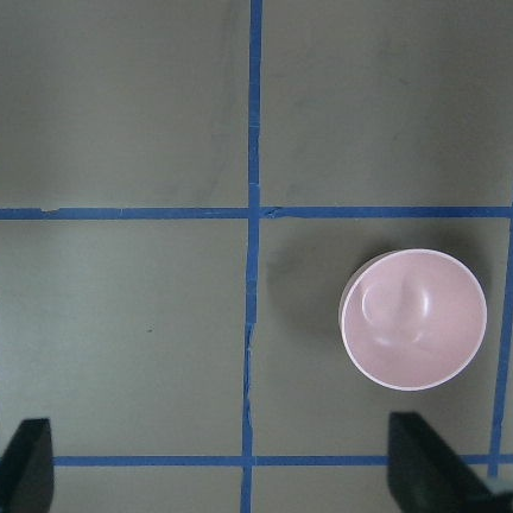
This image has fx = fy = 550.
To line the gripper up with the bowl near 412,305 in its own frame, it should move 20.1 cm right and 4.7 cm down.
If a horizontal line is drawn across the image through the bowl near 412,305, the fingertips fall below it.
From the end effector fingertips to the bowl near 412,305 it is 39.9 cm.
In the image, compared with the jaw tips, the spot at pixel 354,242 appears higher.
